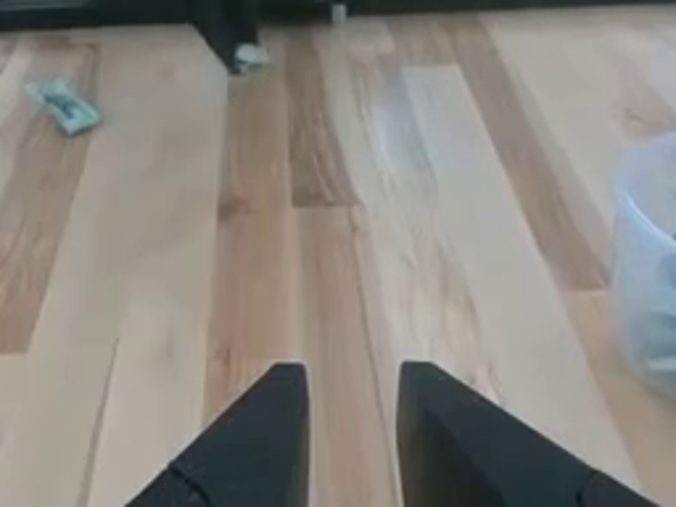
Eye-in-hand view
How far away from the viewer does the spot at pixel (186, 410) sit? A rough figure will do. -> 38 centimeters.
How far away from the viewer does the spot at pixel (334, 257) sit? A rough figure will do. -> 47 centimeters.
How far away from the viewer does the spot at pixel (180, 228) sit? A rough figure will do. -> 49 centimeters.
